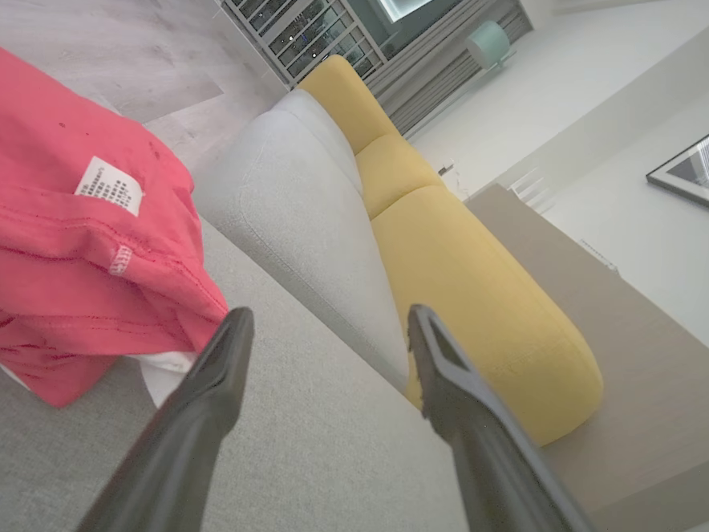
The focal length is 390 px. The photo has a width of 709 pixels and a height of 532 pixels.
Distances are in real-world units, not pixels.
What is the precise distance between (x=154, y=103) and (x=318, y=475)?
1.517 metres

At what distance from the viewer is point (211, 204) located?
2.192 feet

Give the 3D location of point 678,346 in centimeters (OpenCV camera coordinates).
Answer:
(76.2, 18.9, 93.8)

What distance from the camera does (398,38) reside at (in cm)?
370.5

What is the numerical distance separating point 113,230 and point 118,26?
6.246 feet

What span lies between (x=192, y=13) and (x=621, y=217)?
10.012 feet

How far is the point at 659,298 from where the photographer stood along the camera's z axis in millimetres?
1340

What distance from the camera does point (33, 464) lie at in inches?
6.45

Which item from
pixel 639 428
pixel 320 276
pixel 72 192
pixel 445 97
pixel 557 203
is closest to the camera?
pixel 72 192

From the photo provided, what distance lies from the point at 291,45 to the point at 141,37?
2.237 m

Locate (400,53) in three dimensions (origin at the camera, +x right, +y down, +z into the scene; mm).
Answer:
(402, -1871, 3545)

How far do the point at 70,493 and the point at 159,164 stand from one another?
19.3 cm

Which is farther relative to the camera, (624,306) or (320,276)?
(624,306)

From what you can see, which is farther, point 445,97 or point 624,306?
point 445,97

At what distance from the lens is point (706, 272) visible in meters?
1.297

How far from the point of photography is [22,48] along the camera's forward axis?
946 millimetres

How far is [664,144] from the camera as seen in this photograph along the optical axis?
1847 millimetres

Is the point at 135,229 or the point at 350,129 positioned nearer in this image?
the point at 135,229

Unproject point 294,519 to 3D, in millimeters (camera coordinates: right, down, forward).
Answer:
(-43, 183, 270)

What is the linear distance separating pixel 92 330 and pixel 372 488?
30.9 cm

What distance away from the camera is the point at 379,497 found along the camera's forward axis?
1.220ft

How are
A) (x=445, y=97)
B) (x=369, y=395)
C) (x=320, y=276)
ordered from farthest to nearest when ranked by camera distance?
(x=445, y=97) > (x=320, y=276) > (x=369, y=395)

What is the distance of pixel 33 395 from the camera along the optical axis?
18.0cm
